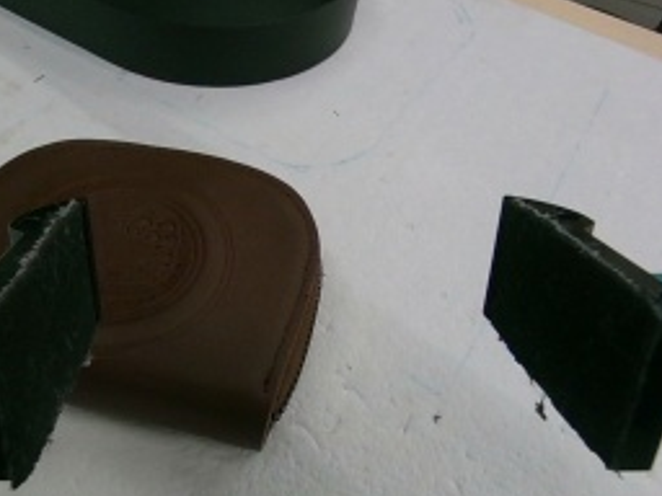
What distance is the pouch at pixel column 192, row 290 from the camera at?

Approximately 149mm.

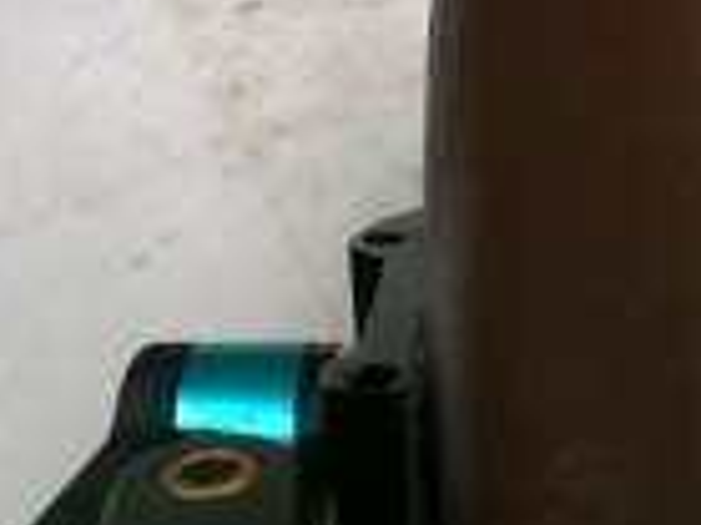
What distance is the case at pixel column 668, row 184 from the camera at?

Approximately 70mm.

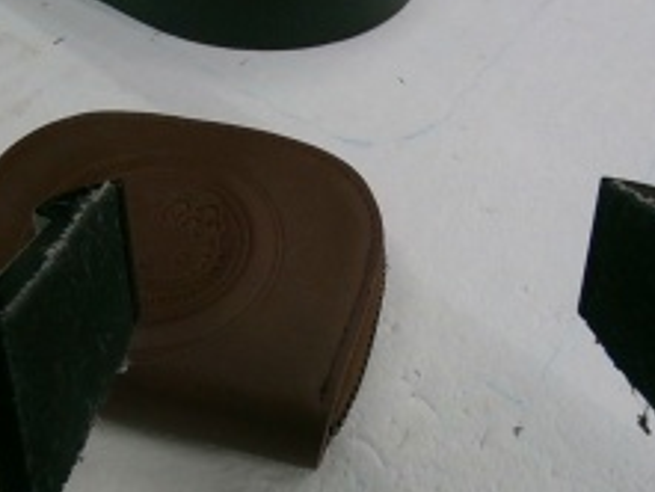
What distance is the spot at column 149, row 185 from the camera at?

Approximately 168mm.

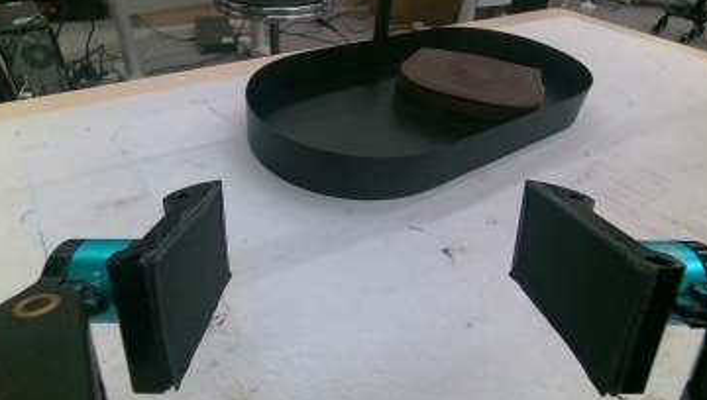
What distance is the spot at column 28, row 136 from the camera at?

Approximately 269mm.

